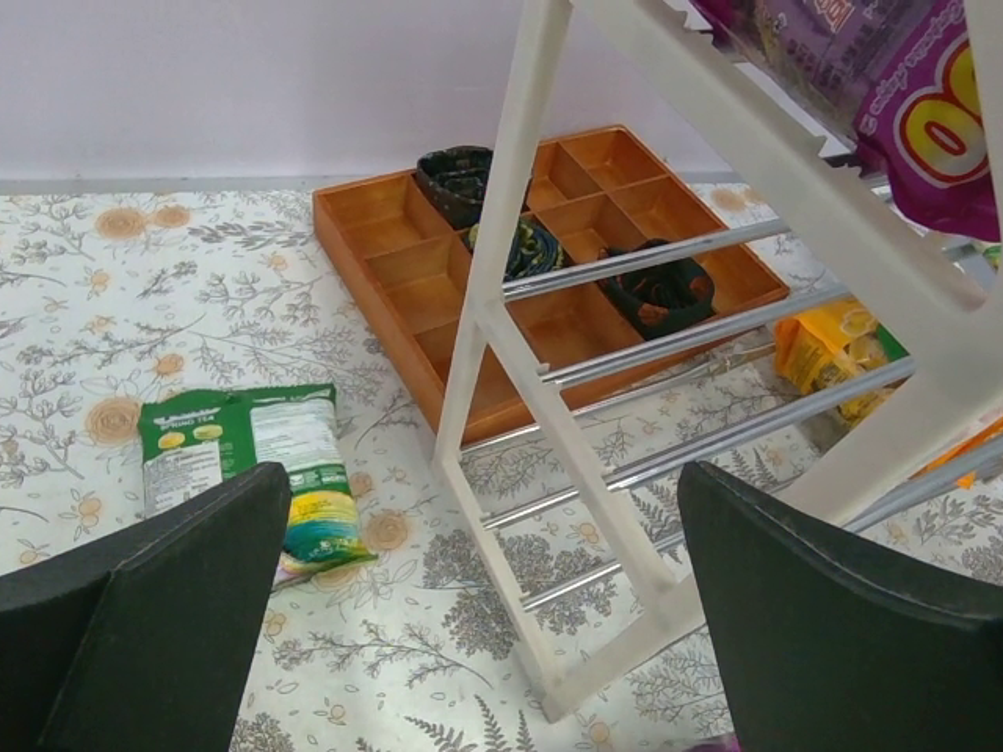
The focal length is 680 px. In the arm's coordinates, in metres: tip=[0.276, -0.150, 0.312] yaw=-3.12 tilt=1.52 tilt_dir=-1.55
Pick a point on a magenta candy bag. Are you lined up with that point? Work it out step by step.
Magenta candy bag: at (869, 61)
Going straight down, the gripper lands at: (394, 726)
Offset right in the image: about 0.068 m
Offset up in the image: about 0.065 m
Image right, in the arm's axes = (cos(yaw), sin(yaw)) = (cos(-3.12), sin(-3.12)) = (-1.000, -0.022)
Image up, in the arm's axes = (-sin(yaw), cos(yaw)) = (0.022, -1.000)
Move = offset right * image right + offset up * image up = 0.068 * (-1.000, -0.022) + 0.065 * (0.022, -1.000) = (-0.067, -0.066) m
Target = tip + move = (0.276, -0.150) + (-0.067, -0.066) = (0.209, -0.216) m
Distance to move = sqrt((-0.067)^2 + (-0.066)^2) = 0.094 m
Lined up (within 0.02 m)? 0.094 >= 0.02, so no
